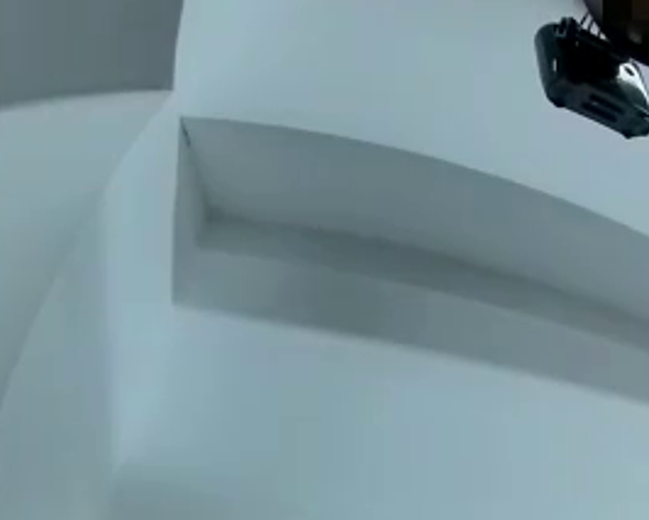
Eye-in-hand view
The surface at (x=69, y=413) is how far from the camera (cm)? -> About 24.2 cm
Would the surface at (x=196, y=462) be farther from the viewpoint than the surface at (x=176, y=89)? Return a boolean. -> False
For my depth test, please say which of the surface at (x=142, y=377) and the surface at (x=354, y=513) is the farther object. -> The surface at (x=142, y=377)
